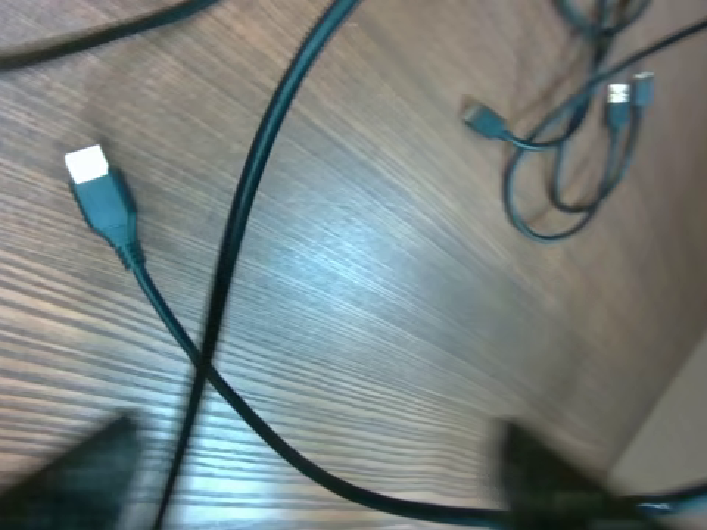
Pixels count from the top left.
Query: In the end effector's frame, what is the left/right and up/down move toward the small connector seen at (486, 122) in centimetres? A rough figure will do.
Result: right: 11; up: 2
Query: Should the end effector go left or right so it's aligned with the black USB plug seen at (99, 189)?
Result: left
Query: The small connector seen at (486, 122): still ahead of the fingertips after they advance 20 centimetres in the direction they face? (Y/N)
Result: Y
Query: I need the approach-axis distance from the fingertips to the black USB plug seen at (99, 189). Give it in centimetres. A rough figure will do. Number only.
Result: 11
